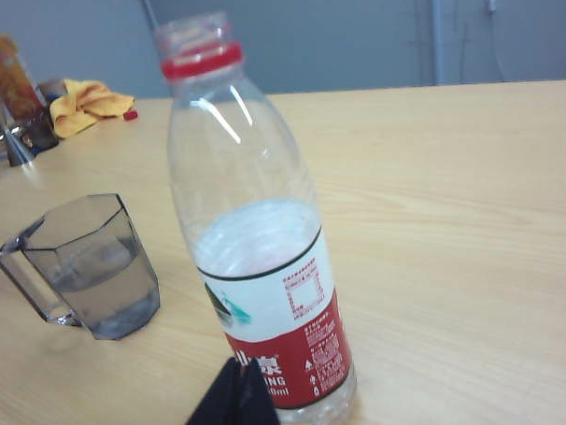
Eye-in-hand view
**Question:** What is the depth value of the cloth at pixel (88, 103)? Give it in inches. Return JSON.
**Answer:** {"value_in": 40.7}

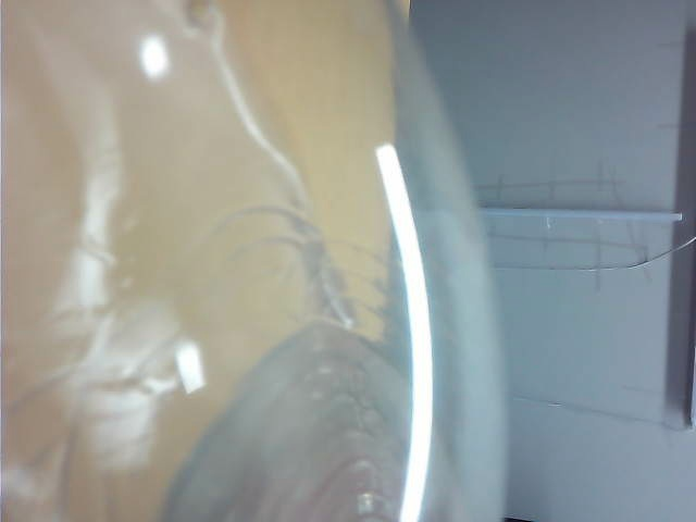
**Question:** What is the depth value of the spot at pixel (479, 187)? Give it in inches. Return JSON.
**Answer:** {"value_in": 66.8}

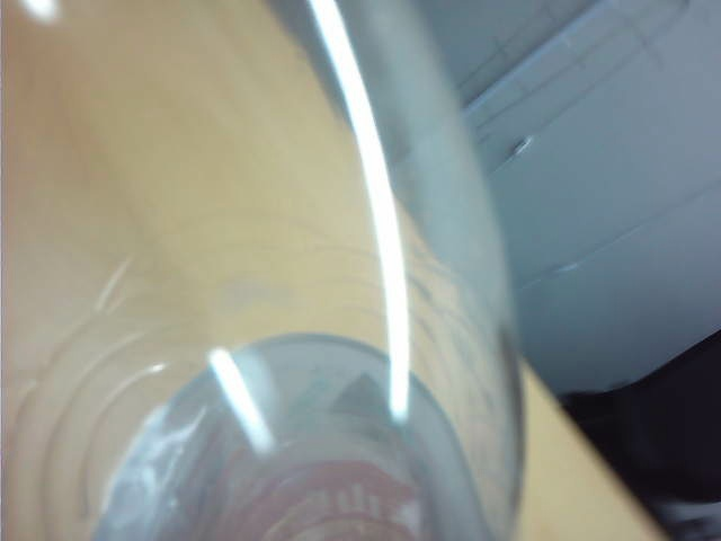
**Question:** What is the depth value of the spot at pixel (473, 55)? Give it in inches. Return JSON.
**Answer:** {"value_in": 64.0}

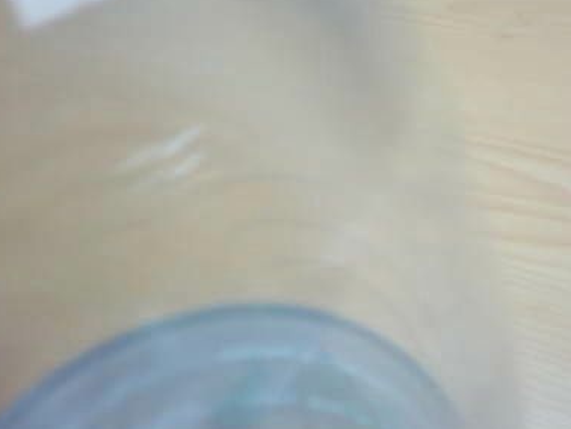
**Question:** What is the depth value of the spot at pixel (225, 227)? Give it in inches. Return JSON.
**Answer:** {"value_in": 12.7}

